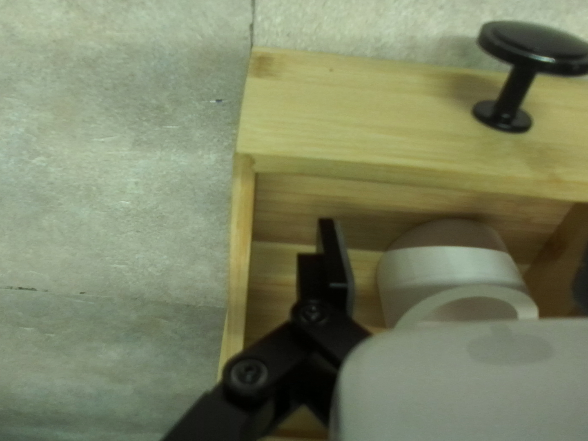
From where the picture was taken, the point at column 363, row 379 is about seven centimetres away.
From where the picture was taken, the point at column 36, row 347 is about thirty-one centimetres away.
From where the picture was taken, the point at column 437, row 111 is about thirteen centimetres away.
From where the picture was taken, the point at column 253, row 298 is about twenty-five centimetres away.
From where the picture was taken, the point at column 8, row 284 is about twenty-six centimetres away.
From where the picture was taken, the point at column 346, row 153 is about eleven centimetres away.
